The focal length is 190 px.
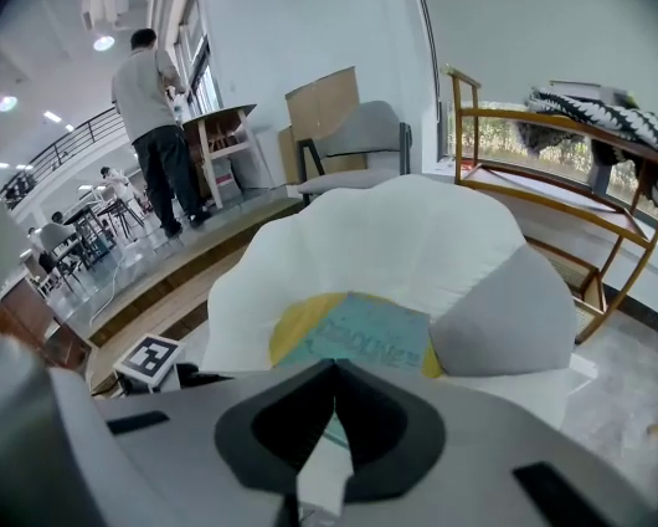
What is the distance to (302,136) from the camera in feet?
4.12

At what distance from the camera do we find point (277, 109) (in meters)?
1.31

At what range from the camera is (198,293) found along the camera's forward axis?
2.878 ft

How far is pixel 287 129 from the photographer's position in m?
1.34

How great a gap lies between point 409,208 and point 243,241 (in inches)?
42.43

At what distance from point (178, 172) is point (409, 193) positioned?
1.39 metres

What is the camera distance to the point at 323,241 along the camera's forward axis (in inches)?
23.23

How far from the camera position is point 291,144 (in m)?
1.40

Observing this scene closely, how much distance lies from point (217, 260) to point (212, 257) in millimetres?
36

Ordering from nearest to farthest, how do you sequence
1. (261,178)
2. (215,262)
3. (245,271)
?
(245,271), (215,262), (261,178)

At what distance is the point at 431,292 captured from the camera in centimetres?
44.9

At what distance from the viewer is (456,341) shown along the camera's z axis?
343 millimetres

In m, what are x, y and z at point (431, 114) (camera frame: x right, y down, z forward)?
(0.522, -0.770, 0.755)

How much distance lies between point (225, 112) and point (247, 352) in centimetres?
167.1

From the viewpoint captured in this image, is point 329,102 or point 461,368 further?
point 329,102

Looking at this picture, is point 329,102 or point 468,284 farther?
point 329,102

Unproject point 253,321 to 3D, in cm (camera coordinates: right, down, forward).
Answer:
(-19.3, 14.7, 45.2)

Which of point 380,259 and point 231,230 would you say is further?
point 231,230

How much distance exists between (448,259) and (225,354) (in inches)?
23.14

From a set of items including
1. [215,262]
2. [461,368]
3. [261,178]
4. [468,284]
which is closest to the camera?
[461,368]

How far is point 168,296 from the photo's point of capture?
90.0 cm

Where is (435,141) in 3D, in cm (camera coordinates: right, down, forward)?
(57.9, -67.8, 85.2)

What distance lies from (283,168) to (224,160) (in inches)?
27.32
